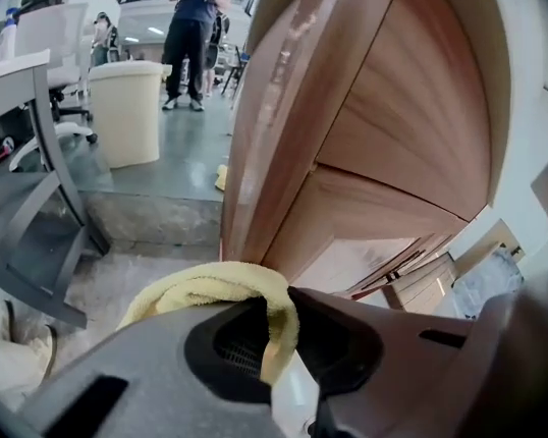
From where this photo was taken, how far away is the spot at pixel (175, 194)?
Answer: The depth is 525 mm.
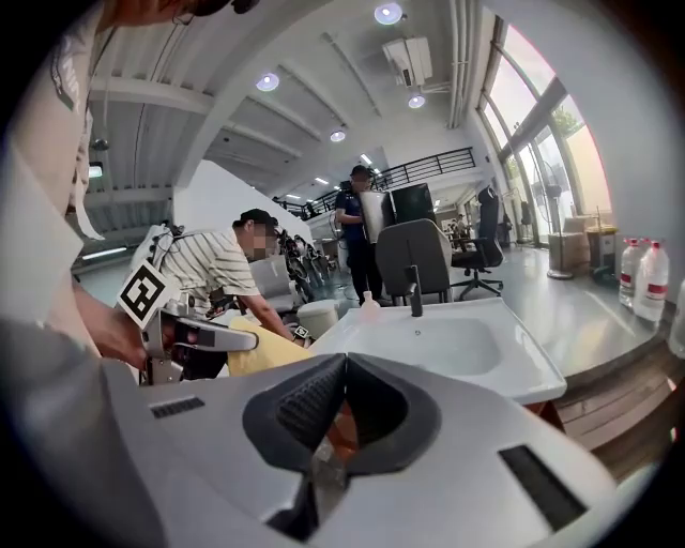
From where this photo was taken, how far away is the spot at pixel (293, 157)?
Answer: The depth is 5684 mm.
